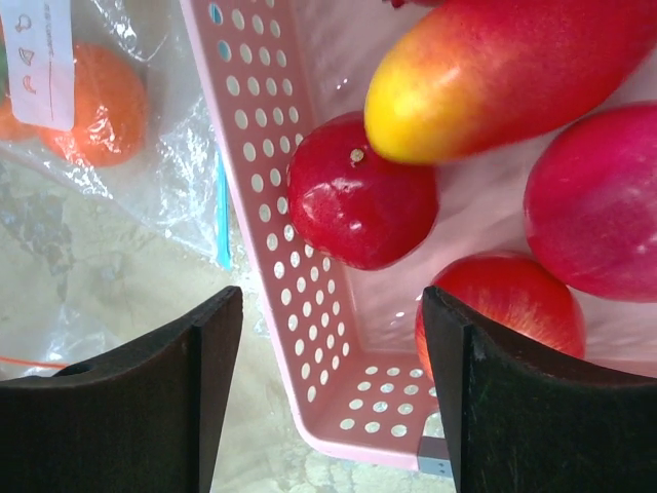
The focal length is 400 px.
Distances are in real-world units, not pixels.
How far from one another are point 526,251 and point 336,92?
0.14 m

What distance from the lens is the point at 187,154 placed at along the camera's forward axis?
25.1 cm

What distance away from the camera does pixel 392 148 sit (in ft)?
0.51

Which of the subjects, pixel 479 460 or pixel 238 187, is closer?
pixel 479 460

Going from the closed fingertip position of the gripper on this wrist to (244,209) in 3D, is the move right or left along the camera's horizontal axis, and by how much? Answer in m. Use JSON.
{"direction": "left", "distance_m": 0.040}

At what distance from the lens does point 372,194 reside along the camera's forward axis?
16.8 centimetres

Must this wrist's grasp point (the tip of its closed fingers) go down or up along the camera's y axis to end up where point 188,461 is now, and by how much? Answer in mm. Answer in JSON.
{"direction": "down", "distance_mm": 35}

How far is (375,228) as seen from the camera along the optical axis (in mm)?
174

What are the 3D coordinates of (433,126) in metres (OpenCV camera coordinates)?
(0.035, -0.045, 0.144)

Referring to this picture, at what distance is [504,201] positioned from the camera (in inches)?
8.51

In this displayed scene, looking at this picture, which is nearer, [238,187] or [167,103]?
[238,187]

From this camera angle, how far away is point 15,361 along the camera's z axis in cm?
49.2

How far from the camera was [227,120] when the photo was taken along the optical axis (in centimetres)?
17.6

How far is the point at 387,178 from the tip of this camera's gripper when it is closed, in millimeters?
55

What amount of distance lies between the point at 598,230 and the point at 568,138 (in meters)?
0.04

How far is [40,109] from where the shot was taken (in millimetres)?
236

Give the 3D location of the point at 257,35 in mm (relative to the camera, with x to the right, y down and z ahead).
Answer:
(-38, -106, 196)

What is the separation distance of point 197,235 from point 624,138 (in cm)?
23.2

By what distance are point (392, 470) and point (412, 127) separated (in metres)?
0.28

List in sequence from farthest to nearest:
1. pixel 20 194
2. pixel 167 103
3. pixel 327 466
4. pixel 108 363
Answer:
pixel 20 194 > pixel 327 466 > pixel 167 103 > pixel 108 363

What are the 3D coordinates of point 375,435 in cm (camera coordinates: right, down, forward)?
(2.1, 9.6, 21.0)

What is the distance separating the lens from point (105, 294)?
38.0cm

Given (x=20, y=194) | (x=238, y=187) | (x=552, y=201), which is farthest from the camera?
(x=20, y=194)

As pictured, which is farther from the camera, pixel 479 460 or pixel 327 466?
pixel 327 466

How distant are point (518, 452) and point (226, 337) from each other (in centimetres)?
9.0

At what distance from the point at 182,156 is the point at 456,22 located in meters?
0.18

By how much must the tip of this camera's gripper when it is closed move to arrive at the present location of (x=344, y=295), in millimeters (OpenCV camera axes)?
(7, 12, 114)
